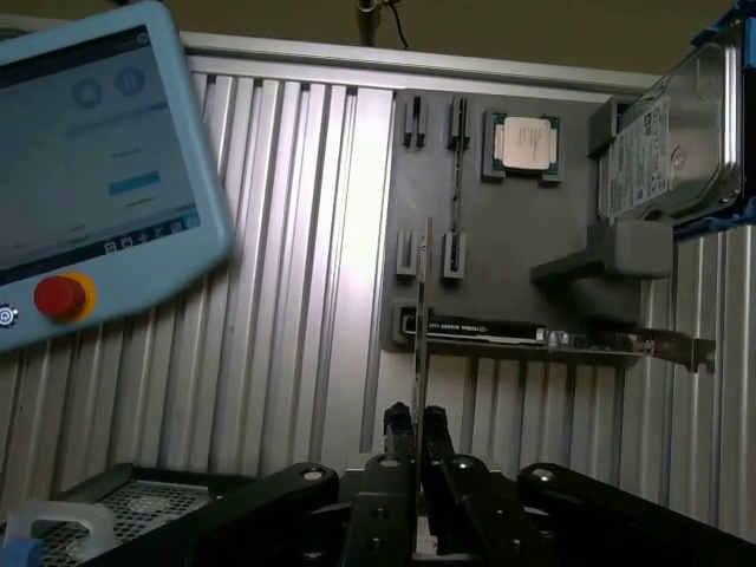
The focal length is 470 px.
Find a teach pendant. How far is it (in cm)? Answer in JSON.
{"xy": [96, 176], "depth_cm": 34.5}
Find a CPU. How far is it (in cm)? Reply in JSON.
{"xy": [527, 143], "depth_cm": 36.5}
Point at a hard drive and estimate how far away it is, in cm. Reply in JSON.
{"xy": [673, 131], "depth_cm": 27.5}
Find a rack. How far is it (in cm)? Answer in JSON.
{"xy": [508, 235], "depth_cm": 37.1}
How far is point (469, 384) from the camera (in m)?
0.371
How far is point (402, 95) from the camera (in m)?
0.383
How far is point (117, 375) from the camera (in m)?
0.365
